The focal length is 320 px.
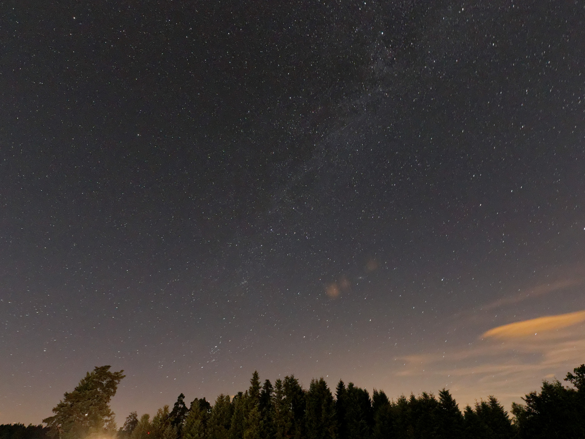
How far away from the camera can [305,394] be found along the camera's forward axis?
56563mm

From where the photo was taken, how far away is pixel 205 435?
58.8 meters

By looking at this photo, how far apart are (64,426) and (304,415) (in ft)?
153

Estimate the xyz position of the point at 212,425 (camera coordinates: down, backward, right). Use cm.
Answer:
(3880, -5828, -1474)

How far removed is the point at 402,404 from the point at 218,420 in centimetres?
3419

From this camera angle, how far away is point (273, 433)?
50.9 metres

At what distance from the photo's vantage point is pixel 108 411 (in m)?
67.2

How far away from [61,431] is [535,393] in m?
85.1

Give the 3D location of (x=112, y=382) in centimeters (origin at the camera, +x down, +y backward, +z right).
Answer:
(3615, -6890, -3928)

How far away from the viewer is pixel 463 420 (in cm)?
4440

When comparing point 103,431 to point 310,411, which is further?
point 103,431

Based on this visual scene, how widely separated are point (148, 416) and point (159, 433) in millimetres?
8574

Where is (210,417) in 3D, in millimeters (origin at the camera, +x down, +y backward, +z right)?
(38752, -60763, -15837)

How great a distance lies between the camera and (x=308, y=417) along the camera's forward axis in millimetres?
51238

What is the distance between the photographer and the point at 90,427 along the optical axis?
63.0 meters

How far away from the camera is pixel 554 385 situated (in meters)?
50.1

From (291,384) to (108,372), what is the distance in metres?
42.0

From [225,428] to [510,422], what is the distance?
49.8 metres

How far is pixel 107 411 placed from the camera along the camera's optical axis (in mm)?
67160
